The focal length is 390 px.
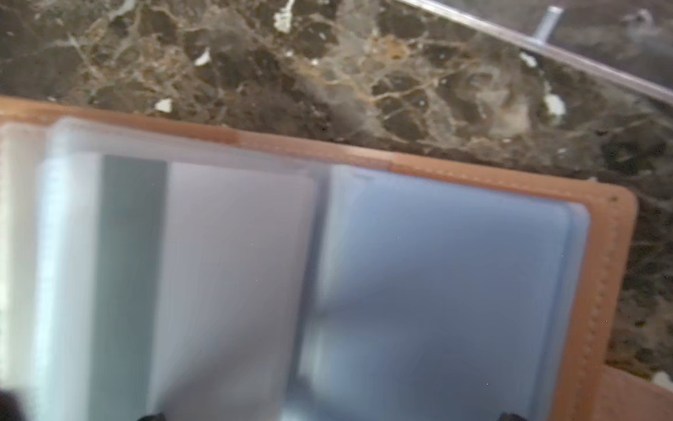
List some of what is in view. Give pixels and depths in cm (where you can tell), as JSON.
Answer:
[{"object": "pale blue credit card", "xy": [450, 262], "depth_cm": 10.4}, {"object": "clear inner sleeves", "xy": [233, 287]}]

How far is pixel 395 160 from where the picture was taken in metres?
0.112

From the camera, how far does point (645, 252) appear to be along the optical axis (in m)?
0.097

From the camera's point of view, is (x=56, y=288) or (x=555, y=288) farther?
(x=555, y=288)

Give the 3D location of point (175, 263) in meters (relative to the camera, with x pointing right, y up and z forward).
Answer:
(-0.035, -0.011, 0.083)

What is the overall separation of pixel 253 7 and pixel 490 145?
0.268ft

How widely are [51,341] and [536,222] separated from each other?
0.112 meters

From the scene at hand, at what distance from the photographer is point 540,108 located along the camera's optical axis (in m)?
0.102

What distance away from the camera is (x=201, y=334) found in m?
0.090

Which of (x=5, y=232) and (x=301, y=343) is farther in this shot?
(x=301, y=343)

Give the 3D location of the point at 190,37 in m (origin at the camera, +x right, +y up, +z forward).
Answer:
(-0.049, 0.053, 0.128)

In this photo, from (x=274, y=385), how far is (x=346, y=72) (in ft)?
0.284

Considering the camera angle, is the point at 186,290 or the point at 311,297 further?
the point at 311,297

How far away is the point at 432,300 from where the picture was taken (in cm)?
10.5

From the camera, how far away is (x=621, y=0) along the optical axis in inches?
3.82

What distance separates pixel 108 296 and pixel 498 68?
10.6cm

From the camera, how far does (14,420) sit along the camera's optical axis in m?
0.079

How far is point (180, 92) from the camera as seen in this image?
130 mm
